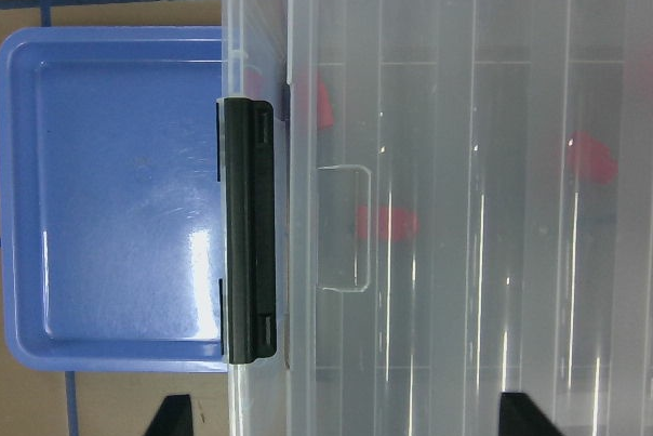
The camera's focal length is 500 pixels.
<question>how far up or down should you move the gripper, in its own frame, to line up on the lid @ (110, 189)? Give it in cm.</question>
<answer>up by 4.9 cm</answer>
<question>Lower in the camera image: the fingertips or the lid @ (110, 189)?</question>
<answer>the fingertips</answer>
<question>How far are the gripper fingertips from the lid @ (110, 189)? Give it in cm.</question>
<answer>42.0 cm</answer>
